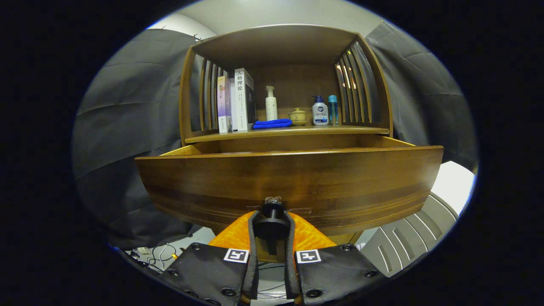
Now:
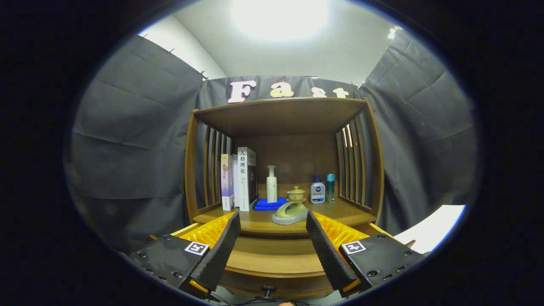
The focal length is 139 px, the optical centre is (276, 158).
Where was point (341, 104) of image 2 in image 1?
[335, 32]
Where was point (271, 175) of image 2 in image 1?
[270, 95]
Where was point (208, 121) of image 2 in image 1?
[204, 53]
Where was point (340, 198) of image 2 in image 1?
[344, 123]
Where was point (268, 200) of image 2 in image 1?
[268, 119]
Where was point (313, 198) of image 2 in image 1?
[315, 118]
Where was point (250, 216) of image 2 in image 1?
[249, 131]
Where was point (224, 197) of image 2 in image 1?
[221, 117]
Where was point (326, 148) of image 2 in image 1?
[325, 77]
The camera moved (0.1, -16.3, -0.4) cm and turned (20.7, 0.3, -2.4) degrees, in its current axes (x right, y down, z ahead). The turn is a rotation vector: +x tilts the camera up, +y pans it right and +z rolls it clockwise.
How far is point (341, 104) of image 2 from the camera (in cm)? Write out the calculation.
Same point in image 1: (335, 32)
Lens distortion: too large to triangulate
Depth ≈ 34.9 cm
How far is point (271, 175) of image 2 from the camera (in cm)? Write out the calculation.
Same point in image 1: (270, 95)
Lens distortion: too large to triangulate
Depth ≈ 57.9 cm
